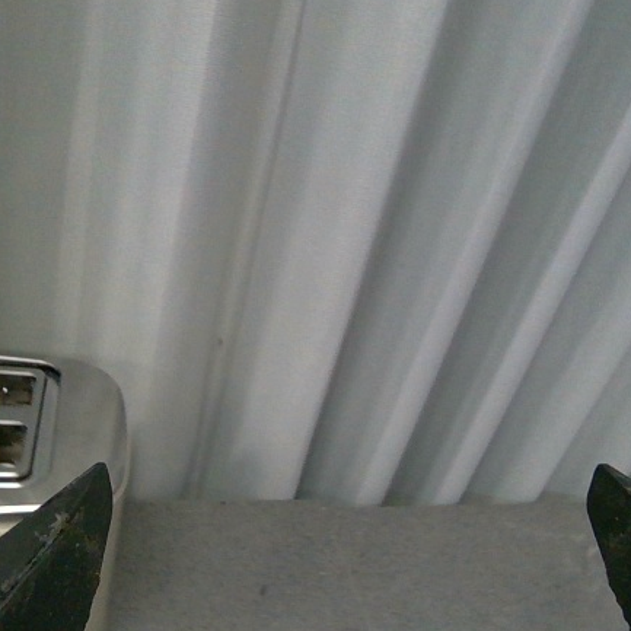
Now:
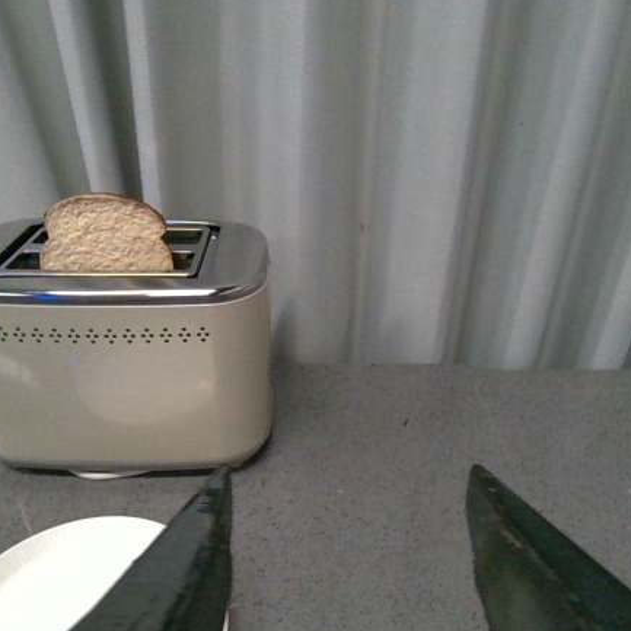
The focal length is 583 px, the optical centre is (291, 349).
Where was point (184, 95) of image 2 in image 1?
[18, 179]
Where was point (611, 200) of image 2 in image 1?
[472, 348]
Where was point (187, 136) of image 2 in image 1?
[16, 228]
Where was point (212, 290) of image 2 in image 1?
hidden
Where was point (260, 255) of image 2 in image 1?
[114, 426]
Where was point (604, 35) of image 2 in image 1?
[494, 207]
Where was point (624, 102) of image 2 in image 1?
[497, 264]
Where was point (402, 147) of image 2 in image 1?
[281, 278]
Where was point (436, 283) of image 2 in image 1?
[301, 423]
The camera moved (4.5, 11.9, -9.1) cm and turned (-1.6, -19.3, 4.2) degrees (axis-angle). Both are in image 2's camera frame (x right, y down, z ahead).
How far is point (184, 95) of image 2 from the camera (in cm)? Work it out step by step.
Match in image 1: (18, 179)
Lens distortion: small
Corrected for the turn = (18, 179) rotated by (1.6, 19.3, -4.2) degrees = (220, 190)
Shift in y = 190 - 95 = 95 px
Pixels from centre = 190 - 349 = -159 px
Depth = (focal length * move down - pixels from centre * move ahead) / shift = (583 * 11.9 - (-159) * (-9.1)) / 95 = (6937.7 - 1446.9) / 95 = 5490.8 / 95 = 57.8 cm
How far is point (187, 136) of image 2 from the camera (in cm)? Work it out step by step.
Match in image 1: (16, 228)
Lens distortion: small
Corrected for the turn = (16, 228) rotated by (1.6, 19.3, -4.2) degrees = (222, 235)
Shift in y = 235 - 136 = 99 px
Pixels from centre = 235 - 349 = -114 px
Depth = (focal length * move down - pixels from centre * move ahead) / shift = (583 * 11.9 - (-114) * (-9.1)) / 99 = (6937.7 - 1037.4) / 99 = 5900.3 / 99 = 59.6 cm
